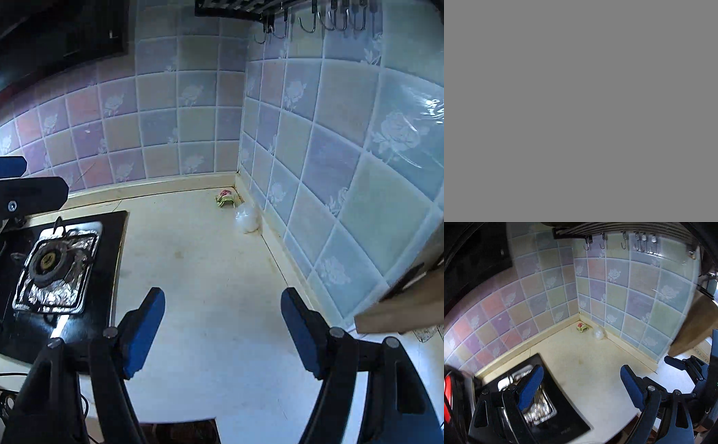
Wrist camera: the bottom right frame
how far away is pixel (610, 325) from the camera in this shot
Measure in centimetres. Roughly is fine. That's 46 cm.
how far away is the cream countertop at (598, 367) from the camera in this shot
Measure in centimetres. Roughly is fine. That's 41 cm.
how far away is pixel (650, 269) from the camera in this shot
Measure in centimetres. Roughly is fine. That's 20 cm.
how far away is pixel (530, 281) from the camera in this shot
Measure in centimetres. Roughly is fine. That's 35 cm.
